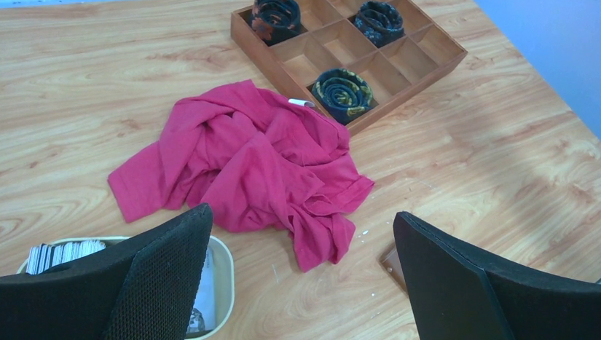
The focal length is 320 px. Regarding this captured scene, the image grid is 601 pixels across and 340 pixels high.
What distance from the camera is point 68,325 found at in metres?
0.060

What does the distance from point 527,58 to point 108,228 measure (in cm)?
91.3

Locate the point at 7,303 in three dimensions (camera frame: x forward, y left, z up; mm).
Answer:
(49, 46, -21)

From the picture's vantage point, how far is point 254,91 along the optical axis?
449 millimetres

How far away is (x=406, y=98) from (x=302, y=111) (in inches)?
8.50

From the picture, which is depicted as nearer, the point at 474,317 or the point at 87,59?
the point at 474,317

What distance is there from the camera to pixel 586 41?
0.645 meters

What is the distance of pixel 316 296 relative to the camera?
36.6 centimetres

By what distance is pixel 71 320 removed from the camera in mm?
61

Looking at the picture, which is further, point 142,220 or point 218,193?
point 142,220

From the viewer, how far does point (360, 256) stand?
0.401m

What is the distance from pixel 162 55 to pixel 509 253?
59.6 centimetres

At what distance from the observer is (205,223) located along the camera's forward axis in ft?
0.464

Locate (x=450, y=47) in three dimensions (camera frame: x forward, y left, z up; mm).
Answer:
(594, -285, 233)

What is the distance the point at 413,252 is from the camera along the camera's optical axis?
0.120m

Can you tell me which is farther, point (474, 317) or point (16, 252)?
point (16, 252)

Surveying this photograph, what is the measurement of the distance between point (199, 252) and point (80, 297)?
0.230 feet

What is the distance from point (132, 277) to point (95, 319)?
0.050 ft

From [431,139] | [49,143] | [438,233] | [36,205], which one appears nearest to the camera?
[438,233]

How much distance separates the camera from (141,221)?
36.1cm

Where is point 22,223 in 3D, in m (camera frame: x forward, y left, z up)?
(0.333, 0.297, -0.057)

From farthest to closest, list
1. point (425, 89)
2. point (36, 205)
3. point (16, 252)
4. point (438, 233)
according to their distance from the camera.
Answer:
point (425, 89) > point (36, 205) > point (16, 252) > point (438, 233)

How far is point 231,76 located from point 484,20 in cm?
63.9
